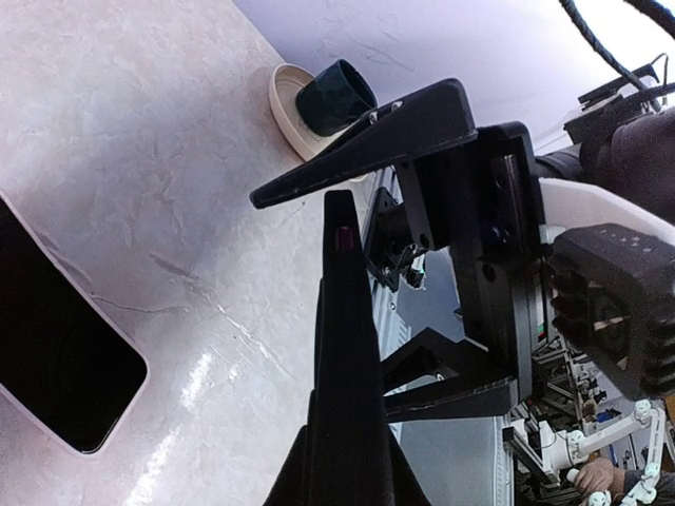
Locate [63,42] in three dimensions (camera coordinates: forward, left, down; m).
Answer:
(0.220, 0.234, -0.180)

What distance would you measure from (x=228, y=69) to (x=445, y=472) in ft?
1.919

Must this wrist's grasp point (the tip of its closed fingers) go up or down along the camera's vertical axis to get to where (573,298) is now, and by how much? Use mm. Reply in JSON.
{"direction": "up", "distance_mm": 38}

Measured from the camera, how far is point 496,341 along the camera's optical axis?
14.7 centimetres

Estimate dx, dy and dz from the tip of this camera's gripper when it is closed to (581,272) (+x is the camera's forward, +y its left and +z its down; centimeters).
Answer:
(-0.9, -6.4, -4.6)

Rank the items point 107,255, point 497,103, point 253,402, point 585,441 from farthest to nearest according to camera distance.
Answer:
point 585,441, point 497,103, point 253,402, point 107,255

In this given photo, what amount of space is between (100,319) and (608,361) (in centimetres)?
22.9

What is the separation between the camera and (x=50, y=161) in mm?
191

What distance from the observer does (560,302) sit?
98 mm

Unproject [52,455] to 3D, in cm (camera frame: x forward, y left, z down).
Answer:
(13.2, 14.8, 10.4)

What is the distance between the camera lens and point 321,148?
1.645ft

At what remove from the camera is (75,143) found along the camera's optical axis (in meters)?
0.212

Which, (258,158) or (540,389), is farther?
(540,389)

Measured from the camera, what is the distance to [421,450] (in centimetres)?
39.8

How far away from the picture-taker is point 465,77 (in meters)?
0.581

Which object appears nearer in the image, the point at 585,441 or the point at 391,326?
the point at 391,326

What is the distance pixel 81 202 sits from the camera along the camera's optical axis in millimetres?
204

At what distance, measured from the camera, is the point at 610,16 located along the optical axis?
1.417ft

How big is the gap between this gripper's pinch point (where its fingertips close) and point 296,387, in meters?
0.215

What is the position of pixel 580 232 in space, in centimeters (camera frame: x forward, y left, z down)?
(9.3, -7.0, -0.6)

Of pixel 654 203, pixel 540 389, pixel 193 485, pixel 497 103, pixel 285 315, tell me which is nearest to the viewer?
pixel 654 203

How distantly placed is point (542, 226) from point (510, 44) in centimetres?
57.1

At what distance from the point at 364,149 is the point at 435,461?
434 millimetres

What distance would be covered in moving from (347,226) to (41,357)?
169 mm

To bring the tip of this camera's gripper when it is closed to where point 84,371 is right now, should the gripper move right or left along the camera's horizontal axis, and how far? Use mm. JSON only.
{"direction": "left", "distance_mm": 137}

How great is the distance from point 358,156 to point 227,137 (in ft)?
0.926
